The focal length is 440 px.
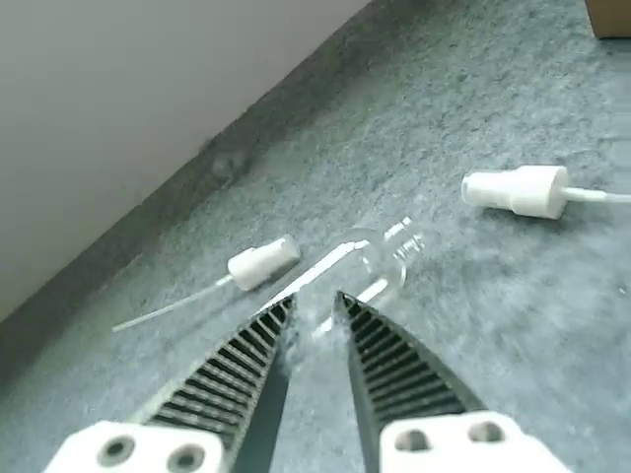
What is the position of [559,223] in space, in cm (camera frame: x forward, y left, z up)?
(19.4, -10.6, 0.6)

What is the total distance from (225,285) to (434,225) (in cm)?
14.9

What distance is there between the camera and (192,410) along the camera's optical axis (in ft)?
0.29

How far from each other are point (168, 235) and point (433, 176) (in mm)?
243

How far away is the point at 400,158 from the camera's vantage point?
275 mm

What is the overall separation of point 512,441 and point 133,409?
0.27 metres

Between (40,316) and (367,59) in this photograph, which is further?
(40,316)

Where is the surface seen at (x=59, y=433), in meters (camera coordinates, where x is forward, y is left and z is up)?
(0.321, 0.184, -0.142)

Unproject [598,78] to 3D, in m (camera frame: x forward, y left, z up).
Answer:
(0.224, -0.143, 0.080)

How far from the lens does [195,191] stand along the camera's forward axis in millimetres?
407

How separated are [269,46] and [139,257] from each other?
228 millimetres

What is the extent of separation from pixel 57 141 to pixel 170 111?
0.342 ft

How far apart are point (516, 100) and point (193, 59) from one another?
0.28 m

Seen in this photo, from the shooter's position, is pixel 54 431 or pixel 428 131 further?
pixel 54 431

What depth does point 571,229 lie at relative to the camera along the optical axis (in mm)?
190

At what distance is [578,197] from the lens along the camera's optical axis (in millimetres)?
184

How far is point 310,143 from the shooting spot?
1.124 ft

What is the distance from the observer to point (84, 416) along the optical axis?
0.31 meters

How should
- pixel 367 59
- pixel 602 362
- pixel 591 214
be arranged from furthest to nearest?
pixel 367 59 → pixel 591 214 → pixel 602 362

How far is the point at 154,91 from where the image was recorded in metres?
0.41

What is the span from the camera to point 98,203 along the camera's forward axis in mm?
458

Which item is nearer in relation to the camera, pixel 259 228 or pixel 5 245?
pixel 259 228

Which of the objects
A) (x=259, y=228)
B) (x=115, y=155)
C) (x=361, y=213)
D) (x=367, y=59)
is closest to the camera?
(x=361, y=213)
